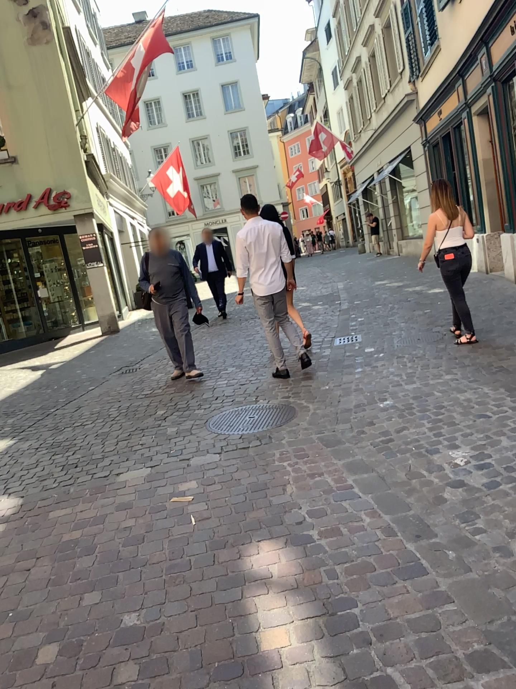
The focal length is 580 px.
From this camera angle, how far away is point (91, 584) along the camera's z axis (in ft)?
8.16

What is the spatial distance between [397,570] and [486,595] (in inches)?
13.3

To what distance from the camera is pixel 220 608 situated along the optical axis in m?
2.17

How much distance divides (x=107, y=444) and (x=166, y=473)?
98cm

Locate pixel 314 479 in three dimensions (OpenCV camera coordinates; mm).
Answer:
(309, 760, 3211)

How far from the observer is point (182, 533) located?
281 cm

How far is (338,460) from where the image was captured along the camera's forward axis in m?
3.43

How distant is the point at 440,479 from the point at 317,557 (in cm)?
89

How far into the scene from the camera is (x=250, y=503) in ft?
9.88

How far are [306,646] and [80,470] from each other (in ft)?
8.01

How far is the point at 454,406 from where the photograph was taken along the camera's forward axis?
12.8 feet

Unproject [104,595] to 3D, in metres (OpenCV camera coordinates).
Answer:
(-0.64, 1.04, 2.39)

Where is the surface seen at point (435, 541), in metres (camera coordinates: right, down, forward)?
(0.74, 0.83, 2.42)

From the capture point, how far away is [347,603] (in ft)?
6.88

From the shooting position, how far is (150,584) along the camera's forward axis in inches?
95.0

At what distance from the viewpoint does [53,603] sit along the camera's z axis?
239cm
